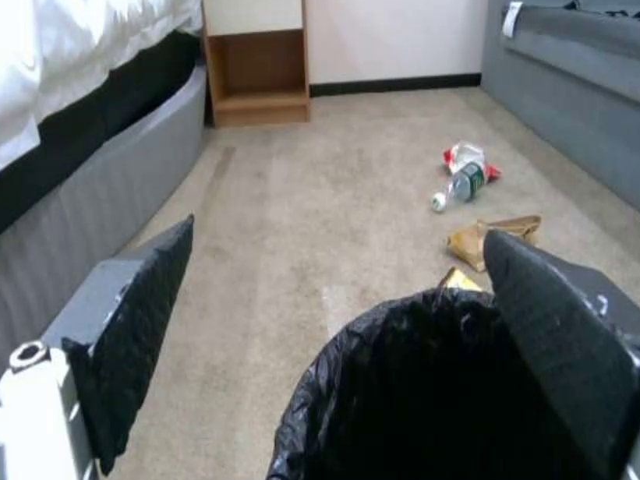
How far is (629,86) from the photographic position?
2.982 feet

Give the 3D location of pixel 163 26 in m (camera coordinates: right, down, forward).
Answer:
(-0.458, -0.469, 1.093)

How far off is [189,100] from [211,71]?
35.3 centimetres

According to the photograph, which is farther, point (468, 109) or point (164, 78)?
point (468, 109)

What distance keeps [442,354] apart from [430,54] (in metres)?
1.742

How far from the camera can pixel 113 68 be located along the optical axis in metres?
0.837

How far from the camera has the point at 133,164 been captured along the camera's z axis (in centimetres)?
91.8

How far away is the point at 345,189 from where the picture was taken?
3.574 feet

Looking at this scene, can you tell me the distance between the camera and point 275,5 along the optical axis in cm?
140.4

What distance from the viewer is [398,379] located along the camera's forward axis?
26.7 cm

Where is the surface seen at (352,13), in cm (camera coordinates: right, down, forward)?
(14.8, -77.2, 173.2)

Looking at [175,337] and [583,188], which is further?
[583,188]

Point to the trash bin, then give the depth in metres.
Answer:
(417,397), 0.274 metres

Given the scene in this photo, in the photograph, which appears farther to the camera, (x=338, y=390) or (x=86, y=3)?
(x=86, y=3)

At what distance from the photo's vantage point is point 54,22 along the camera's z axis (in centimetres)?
59.7

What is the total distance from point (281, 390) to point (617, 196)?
94.9cm

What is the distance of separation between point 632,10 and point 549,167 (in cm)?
33.5

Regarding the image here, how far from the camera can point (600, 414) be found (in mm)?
82
